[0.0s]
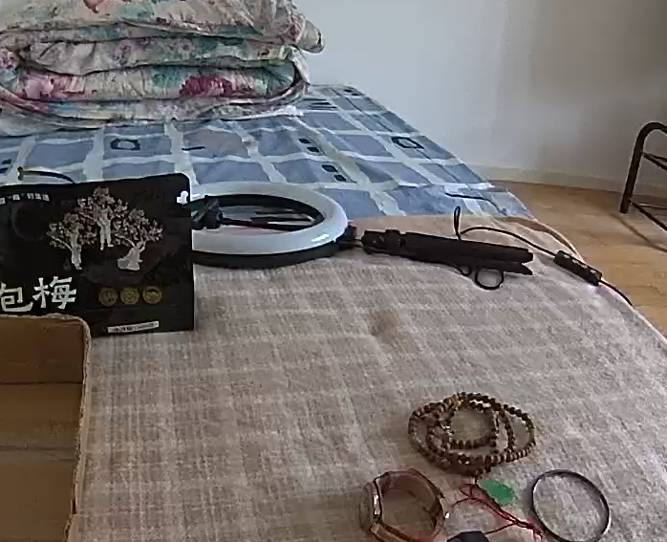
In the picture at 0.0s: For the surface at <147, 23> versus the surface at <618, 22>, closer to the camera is the surface at <147, 23>.
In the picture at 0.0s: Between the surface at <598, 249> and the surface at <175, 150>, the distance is 132 centimeters.
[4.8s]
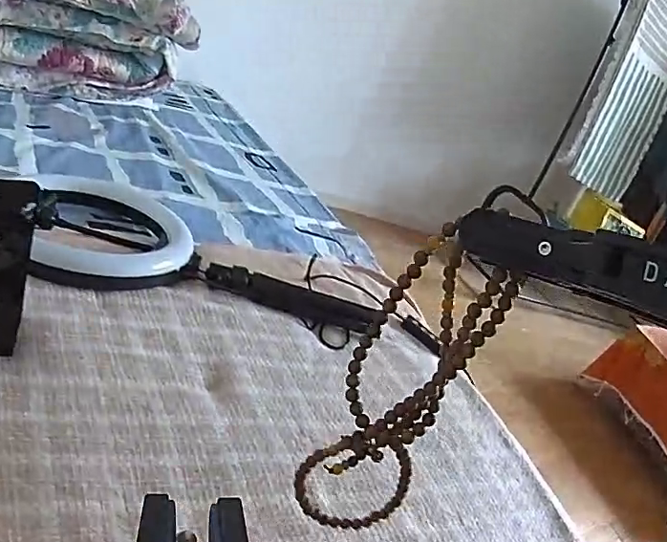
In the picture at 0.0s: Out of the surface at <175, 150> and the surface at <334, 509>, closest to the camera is the surface at <334, 509>.
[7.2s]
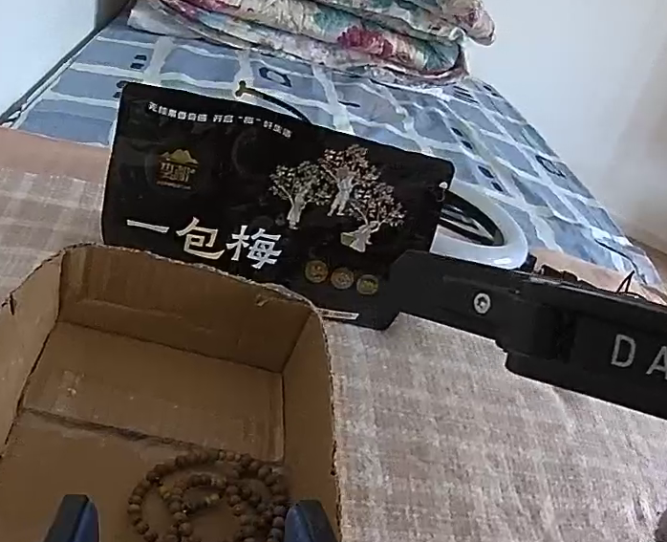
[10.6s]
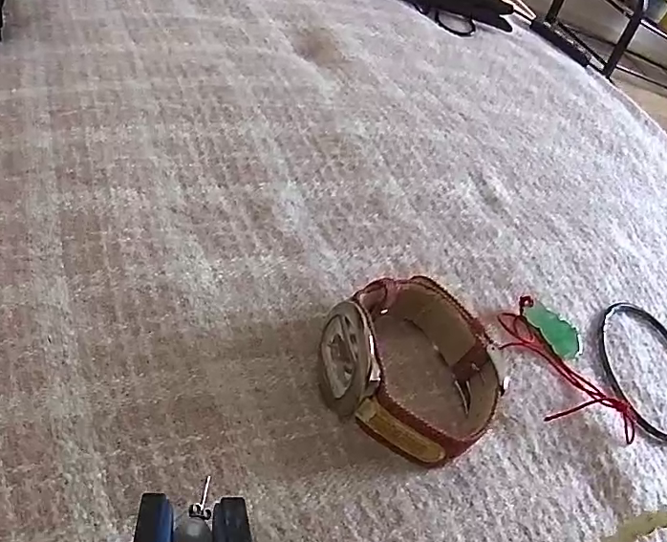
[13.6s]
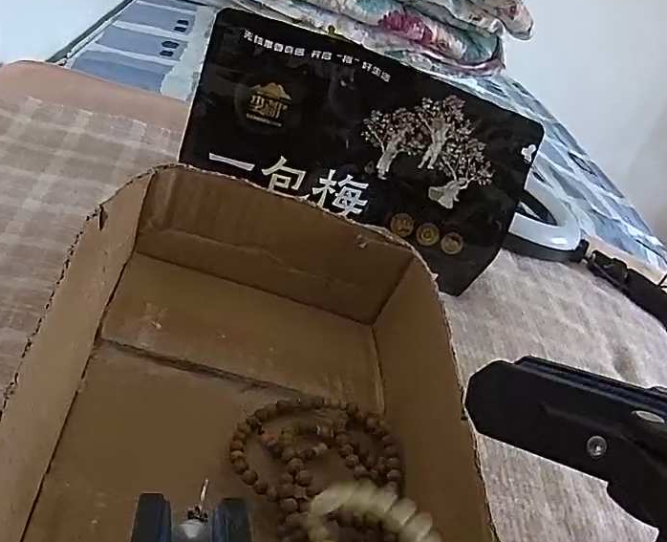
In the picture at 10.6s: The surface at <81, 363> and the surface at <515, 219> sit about 21 centimeters from each other.
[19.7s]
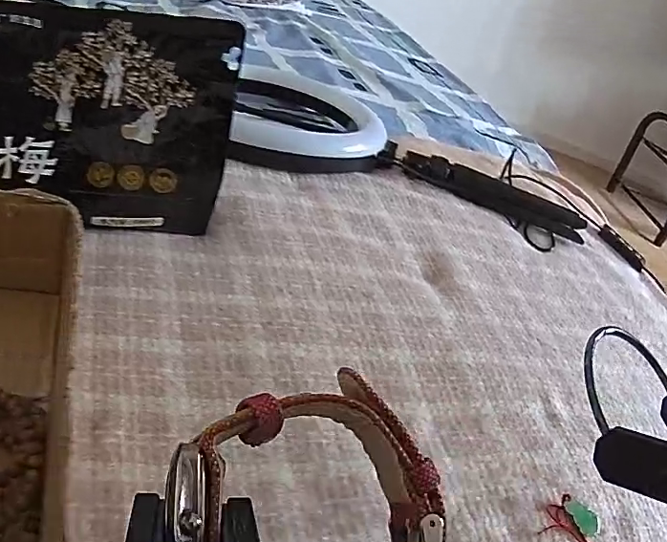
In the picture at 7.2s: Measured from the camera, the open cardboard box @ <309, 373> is 34 centimeters away.
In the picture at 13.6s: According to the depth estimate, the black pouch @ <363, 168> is 40 centimeters from the camera.
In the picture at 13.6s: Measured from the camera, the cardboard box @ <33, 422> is 19 centimeters away.
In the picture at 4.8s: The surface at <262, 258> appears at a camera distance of 75 centimeters.
